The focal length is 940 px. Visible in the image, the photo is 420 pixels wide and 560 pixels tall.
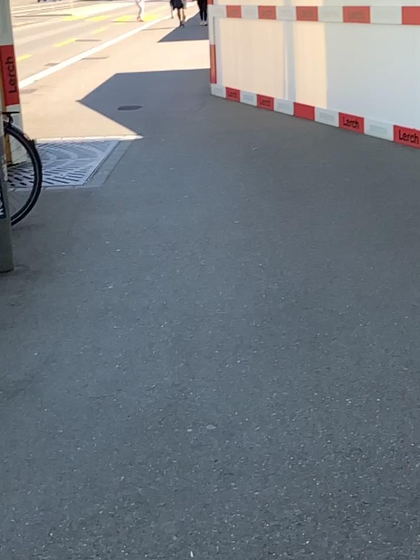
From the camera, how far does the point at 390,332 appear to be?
3800 mm

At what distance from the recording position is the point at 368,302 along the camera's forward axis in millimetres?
4142

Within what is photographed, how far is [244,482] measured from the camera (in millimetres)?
2798

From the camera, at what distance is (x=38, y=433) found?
320cm

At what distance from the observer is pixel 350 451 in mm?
2921

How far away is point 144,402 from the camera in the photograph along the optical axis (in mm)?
3358

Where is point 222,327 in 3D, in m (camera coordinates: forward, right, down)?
(3.97, 0.05, 0.20)

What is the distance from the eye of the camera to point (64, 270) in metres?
4.82

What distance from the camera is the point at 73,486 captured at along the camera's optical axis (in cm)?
286

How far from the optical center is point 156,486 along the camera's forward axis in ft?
9.24
